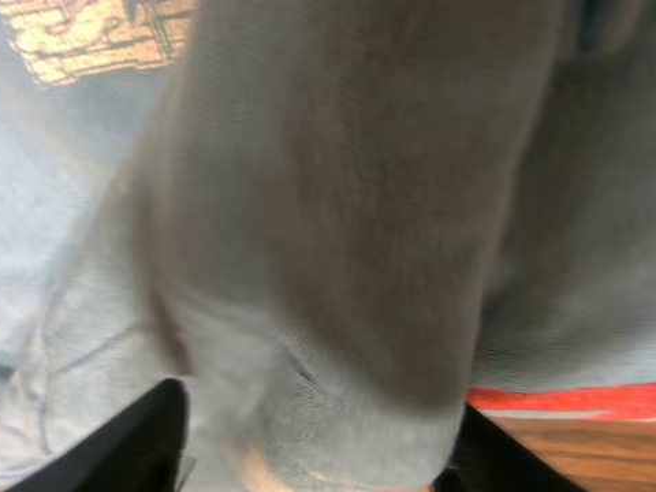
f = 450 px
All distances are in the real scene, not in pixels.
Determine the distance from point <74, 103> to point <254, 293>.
Looks like 52 millimetres.
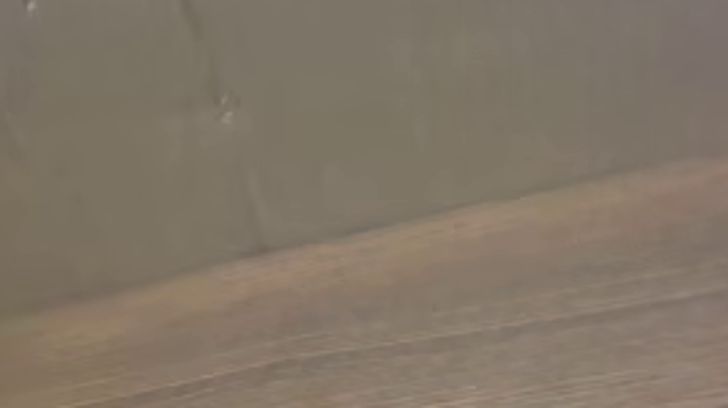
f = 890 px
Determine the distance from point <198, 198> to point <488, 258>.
Looks like 204 millimetres.
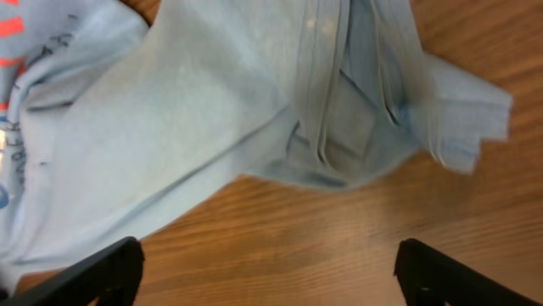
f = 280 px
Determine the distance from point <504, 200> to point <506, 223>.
Looks like 16 millimetres.
